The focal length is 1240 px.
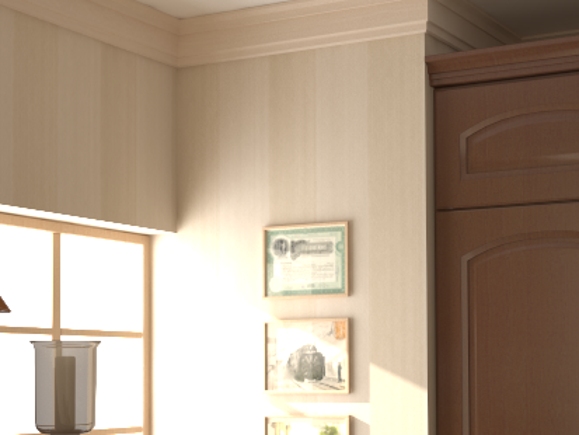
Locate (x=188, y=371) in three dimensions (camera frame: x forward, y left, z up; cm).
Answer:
(351, 28, -43)

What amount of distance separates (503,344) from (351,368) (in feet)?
1.38

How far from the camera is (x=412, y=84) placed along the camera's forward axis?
324 centimetres

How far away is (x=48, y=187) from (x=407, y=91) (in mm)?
940

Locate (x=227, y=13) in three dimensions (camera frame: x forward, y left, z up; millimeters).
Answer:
(3509, 167, 559)

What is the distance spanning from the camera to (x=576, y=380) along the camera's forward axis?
296 centimetres

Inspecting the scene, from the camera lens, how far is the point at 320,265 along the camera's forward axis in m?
3.32

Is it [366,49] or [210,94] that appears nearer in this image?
[366,49]

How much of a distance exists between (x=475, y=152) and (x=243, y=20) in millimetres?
783

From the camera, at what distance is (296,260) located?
11.0 feet

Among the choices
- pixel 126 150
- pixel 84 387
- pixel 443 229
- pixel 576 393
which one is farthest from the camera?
pixel 126 150

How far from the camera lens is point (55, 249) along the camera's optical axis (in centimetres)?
329

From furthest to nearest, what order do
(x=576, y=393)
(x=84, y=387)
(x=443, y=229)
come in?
(x=443, y=229), (x=576, y=393), (x=84, y=387)

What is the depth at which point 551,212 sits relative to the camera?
9.96 ft

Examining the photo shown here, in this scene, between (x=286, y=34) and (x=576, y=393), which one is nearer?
(x=576, y=393)

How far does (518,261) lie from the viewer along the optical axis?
3075mm

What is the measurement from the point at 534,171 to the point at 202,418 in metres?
1.16

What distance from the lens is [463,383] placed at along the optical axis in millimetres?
3111

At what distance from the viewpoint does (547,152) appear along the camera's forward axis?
10.1 feet

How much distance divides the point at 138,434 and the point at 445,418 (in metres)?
0.93

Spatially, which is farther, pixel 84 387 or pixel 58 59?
pixel 58 59

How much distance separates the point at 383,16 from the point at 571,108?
0.56m

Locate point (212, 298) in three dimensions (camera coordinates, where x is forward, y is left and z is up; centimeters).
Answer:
(349, 21, -23)
